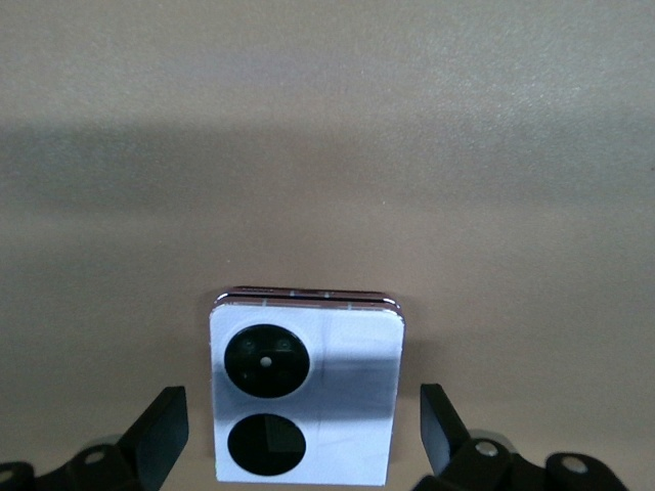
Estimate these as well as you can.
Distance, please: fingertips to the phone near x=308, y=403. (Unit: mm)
roughly 12 mm
